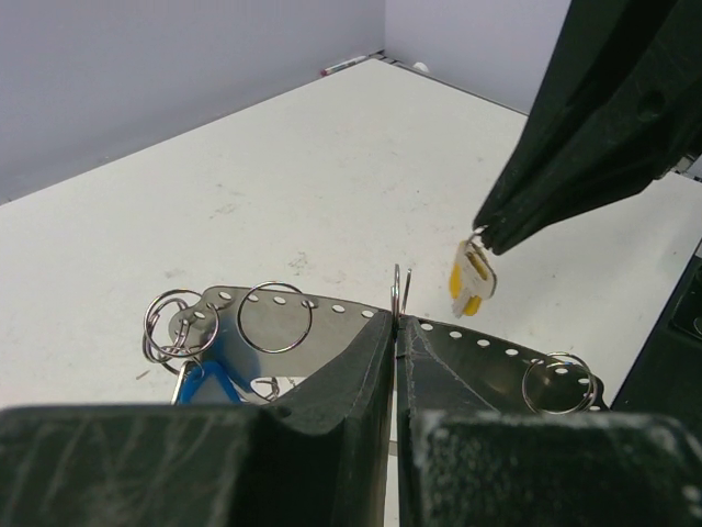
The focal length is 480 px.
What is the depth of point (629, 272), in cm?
56.4
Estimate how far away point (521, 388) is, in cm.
15.7
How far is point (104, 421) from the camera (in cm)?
3.3
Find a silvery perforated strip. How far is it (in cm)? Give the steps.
Position in the image: (274, 321)
Edges: (270, 375), (280, 291)
Apparent size = √((280 - 270)² + (375 - 291)²) = 85 px
Real size ≈ 2.9 cm
Distance = focal length × real size / apparent size = 480 × 2.9 / 85 = 16.4 cm
